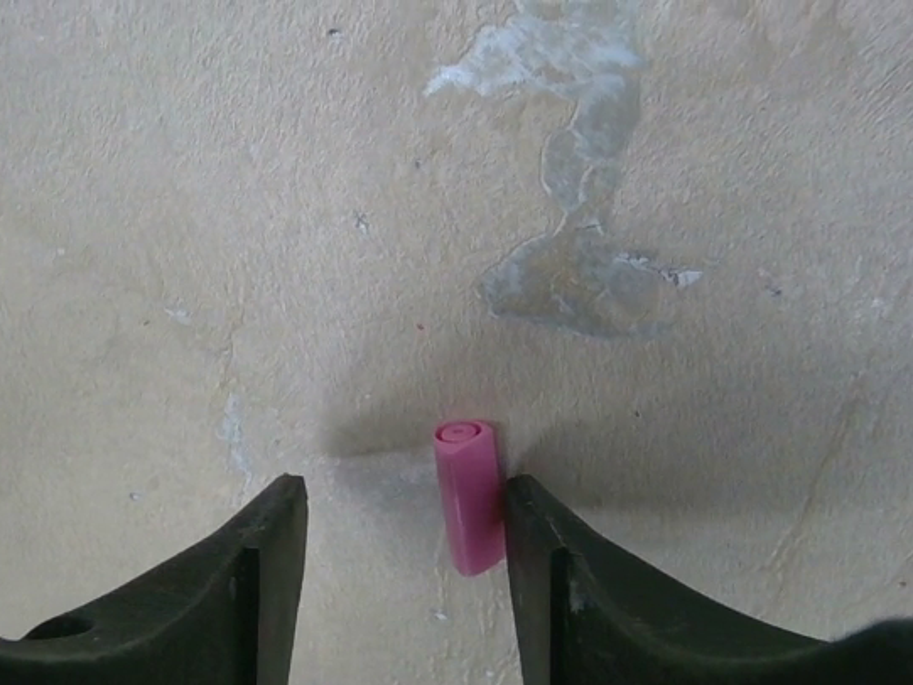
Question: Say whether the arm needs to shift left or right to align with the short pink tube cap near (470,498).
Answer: Right, no doubt.

